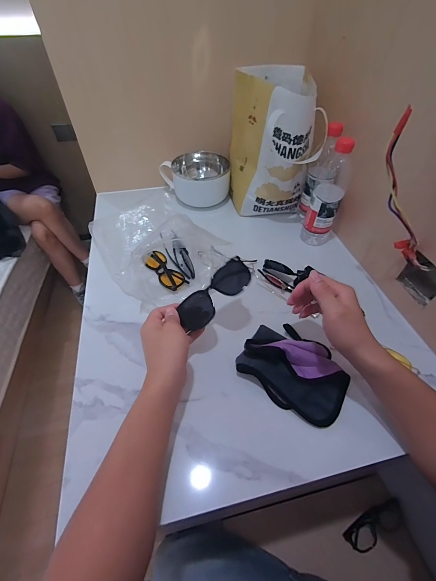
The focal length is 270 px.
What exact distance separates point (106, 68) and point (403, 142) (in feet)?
2.111

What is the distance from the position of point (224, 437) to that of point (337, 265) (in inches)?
17.30

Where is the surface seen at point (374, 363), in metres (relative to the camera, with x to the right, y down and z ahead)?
(0.193, 0.090, 0.339)

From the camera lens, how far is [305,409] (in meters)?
0.395

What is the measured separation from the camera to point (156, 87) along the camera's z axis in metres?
0.679

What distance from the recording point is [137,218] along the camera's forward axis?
672mm

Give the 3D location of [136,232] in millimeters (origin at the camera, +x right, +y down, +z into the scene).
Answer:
(-192, -137, 648)

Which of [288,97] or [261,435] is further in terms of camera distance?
[288,97]

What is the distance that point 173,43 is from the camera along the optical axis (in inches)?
24.10

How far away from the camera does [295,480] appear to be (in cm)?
35.0

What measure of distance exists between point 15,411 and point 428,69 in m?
1.720

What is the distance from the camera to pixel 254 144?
63.5cm

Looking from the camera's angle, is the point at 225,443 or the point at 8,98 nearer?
the point at 225,443

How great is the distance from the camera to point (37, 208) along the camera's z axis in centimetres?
135.3

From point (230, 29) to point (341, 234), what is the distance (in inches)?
20.56

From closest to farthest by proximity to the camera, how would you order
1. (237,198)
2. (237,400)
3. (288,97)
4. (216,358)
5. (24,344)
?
(237,400)
(216,358)
(288,97)
(237,198)
(24,344)

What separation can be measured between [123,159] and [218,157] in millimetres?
279

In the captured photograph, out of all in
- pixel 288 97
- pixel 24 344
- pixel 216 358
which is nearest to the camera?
pixel 216 358

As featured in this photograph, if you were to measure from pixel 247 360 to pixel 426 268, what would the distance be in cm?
33.6

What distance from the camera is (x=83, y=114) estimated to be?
26.37 inches

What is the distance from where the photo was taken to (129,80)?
655 mm

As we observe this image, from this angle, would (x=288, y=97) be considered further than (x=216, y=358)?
Yes

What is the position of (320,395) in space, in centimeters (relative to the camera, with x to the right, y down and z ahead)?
(15.5, 15.8, 41.2)
